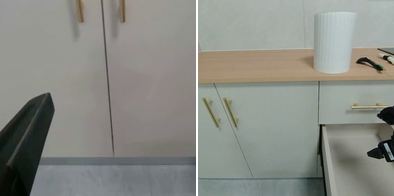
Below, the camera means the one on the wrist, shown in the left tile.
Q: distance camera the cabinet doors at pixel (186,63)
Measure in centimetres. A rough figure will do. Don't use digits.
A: Fifty-one centimetres
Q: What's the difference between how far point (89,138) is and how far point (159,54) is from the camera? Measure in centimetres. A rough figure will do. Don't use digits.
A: Seventeen centimetres
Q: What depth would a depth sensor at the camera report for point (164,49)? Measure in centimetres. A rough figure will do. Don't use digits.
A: Fifty centimetres
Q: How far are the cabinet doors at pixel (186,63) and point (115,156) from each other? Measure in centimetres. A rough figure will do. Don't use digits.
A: Thirty-five centimetres
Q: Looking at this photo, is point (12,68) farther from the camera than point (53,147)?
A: No
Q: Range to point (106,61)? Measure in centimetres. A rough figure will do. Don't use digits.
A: Fifty-two centimetres
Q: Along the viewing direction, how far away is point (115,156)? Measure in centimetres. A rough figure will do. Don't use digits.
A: Seventy-two centimetres
